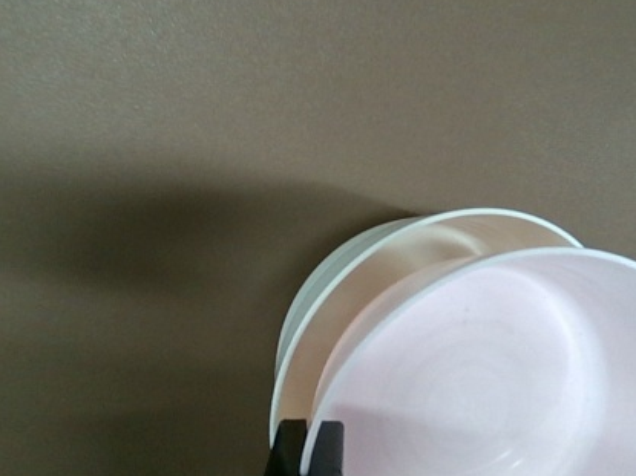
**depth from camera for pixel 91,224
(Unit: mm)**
182

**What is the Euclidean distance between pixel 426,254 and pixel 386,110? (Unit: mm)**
53

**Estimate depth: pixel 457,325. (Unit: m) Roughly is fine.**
0.18

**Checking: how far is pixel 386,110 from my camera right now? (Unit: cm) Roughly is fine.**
20

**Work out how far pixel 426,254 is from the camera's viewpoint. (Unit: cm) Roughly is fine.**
21

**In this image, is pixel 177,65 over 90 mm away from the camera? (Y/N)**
Y.

